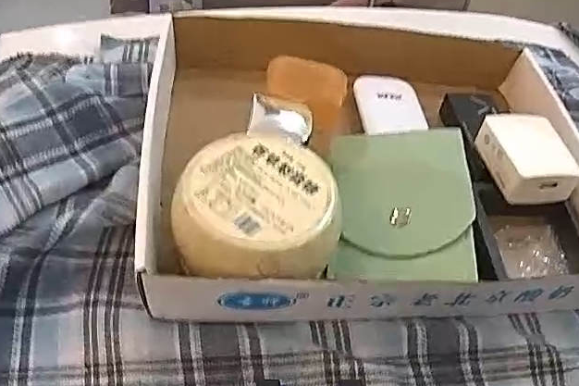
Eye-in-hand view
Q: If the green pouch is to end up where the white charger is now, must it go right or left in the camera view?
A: right
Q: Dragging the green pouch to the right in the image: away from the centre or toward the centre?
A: away from the centre
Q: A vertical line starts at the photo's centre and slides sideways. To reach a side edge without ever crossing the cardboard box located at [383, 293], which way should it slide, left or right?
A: left
